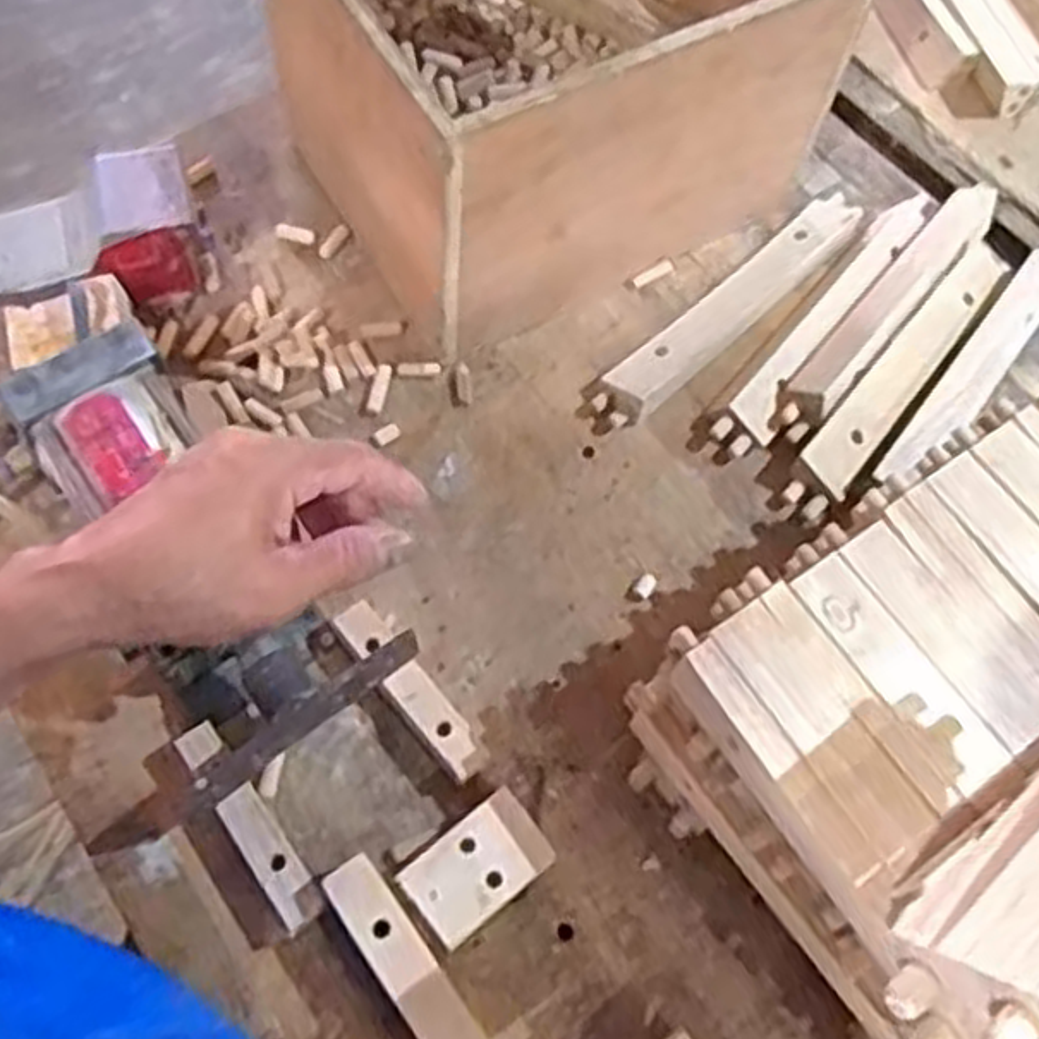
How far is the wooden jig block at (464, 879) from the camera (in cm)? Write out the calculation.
Endpoints: (419, 916), (534, 822)
Actual size ≈ 8.4 cm
Size in the image = √((534 − 419)² + (916 − 822)²) = 149 px
Focal length ≈ 1140 px
Distance from the camera = focal length × actual size / size in the image = 1140 × 8.4 / 149 = 64.3 cm
